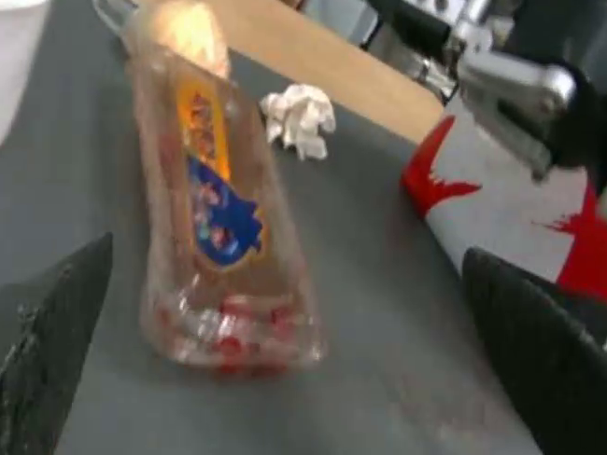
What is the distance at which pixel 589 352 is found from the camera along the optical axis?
0.09 meters

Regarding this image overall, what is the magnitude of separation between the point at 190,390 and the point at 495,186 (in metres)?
0.31

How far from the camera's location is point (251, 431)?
22.1cm

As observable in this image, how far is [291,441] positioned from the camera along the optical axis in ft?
0.76

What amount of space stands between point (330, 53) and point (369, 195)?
31.7 cm

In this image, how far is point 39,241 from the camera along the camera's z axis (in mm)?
216

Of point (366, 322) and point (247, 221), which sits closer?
point (247, 221)

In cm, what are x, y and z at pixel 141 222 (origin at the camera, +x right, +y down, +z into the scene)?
(-9.7, -0.3, 26.5)

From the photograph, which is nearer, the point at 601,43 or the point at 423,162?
the point at 601,43

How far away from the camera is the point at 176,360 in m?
0.20

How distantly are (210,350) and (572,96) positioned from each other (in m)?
0.16

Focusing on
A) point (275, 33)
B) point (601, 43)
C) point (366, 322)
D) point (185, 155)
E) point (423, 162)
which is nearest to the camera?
point (601, 43)

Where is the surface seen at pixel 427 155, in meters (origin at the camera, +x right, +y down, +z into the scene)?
(0.133, -0.059, 0.522)

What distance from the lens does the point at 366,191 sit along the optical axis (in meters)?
0.47

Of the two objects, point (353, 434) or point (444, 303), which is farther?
point (444, 303)

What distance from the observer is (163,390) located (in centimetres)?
20.6

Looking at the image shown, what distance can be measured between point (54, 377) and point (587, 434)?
0.10 meters

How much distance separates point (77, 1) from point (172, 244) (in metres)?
0.27

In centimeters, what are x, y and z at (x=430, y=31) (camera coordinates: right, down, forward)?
(5.6, -6.5, 21.5)

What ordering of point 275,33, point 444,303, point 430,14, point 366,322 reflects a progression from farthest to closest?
point 275,33
point 444,303
point 366,322
point 430,14

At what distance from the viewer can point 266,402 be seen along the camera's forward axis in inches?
9.29

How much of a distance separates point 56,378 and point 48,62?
0.28 metres

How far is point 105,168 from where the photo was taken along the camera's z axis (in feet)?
0.90
